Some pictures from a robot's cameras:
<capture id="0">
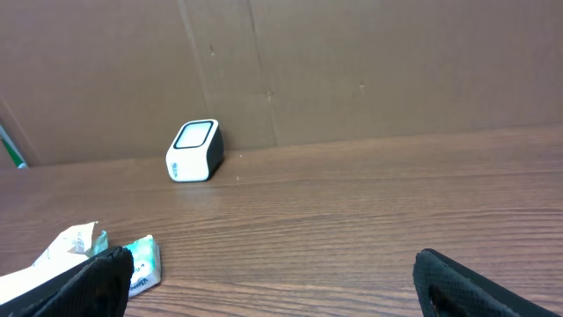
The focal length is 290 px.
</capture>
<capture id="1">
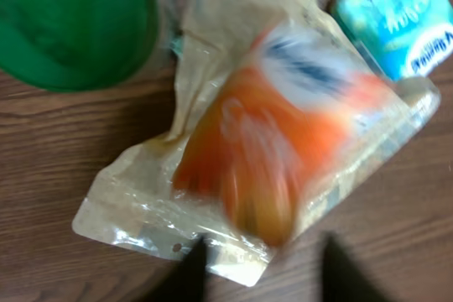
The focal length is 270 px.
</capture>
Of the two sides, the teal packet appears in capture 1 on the right.
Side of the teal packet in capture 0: left.
